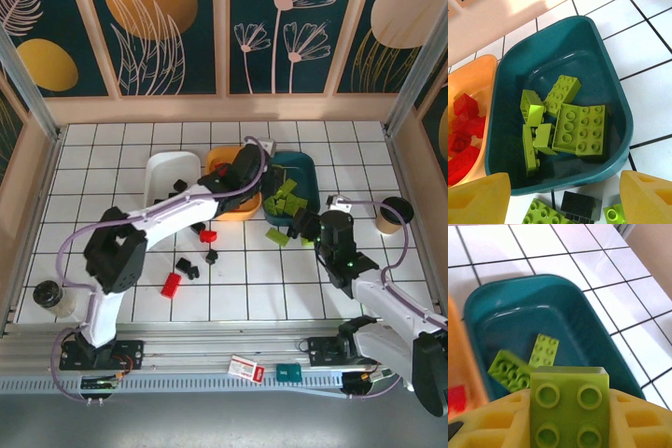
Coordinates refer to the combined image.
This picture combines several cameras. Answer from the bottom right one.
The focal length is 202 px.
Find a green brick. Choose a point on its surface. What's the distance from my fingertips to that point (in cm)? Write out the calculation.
Where the fingertips would meet: pixel (564, 400), depth ≈ 9.4 cm
Green brick: pixel (569, 392), depth ≈ 7.2 cm
Ahead = object depth − fingertip depth = 7.2 − 9.4 = -2.2 cm
Right of the fingertips ≈ 0.1 cm
Down from the fingertips ≈ -1.1 cm
Straight-line distance = √(ahead² + right² + down²) = √((-2.2)² + 0.1² + (-1.1)²) = 2.5 cm
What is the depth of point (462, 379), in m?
0.24
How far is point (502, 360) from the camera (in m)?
0.25
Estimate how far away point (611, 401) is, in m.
0.08
